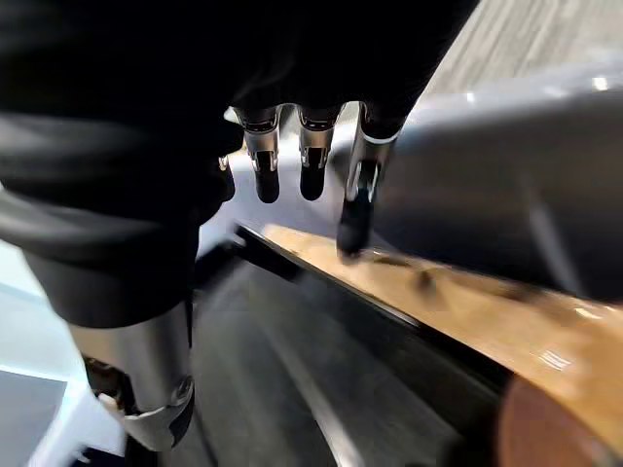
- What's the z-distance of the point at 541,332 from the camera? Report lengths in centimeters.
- Around 10.0 centimeters.
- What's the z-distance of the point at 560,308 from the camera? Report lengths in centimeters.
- Around 10.0 centimeters.
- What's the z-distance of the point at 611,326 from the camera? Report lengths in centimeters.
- Around 8.8 centimeters.
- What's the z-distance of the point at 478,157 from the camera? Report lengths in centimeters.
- Around 13.0 centimeters.
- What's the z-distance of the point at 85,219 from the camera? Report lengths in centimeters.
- Around 5.1 centimeters.
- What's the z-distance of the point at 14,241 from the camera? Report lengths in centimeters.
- Around 5.0 centimeters.
